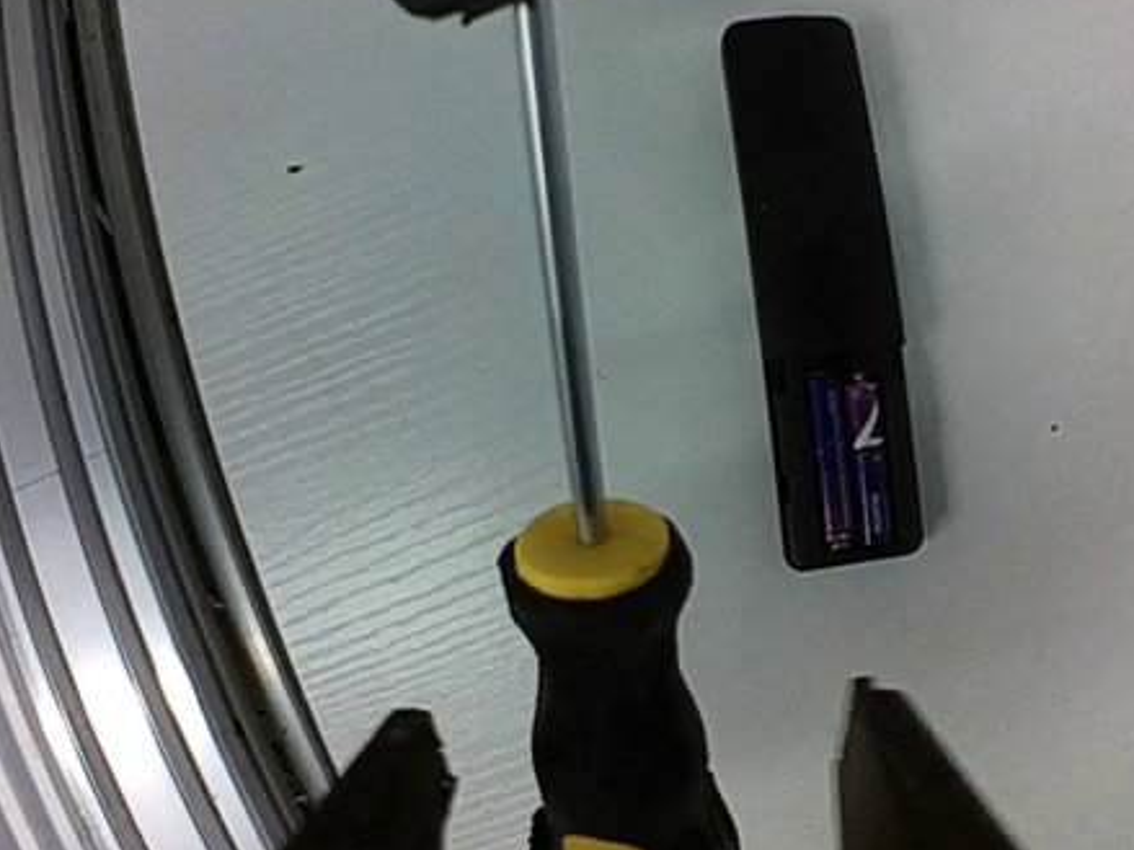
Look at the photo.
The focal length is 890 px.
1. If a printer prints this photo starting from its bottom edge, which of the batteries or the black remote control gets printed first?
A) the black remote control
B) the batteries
B
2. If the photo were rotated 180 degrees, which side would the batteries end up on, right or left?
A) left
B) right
A
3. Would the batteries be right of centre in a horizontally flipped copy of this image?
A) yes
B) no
B
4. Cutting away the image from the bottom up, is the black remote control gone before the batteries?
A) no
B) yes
A
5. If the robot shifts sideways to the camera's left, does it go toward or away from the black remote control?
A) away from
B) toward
A
